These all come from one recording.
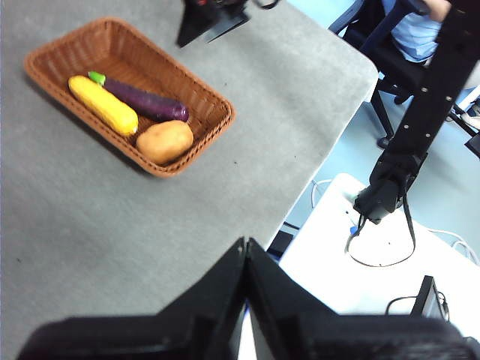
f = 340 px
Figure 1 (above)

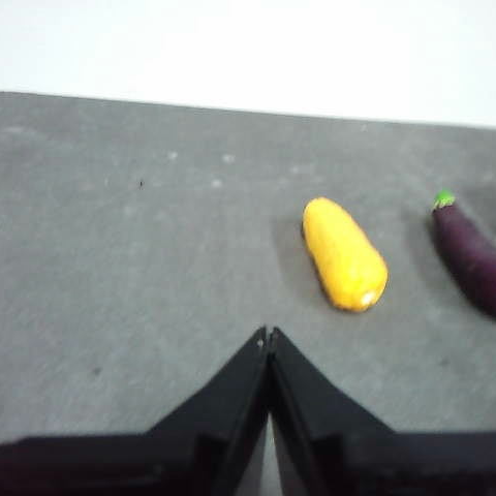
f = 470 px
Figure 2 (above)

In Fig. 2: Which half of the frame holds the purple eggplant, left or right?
right

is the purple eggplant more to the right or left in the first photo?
left

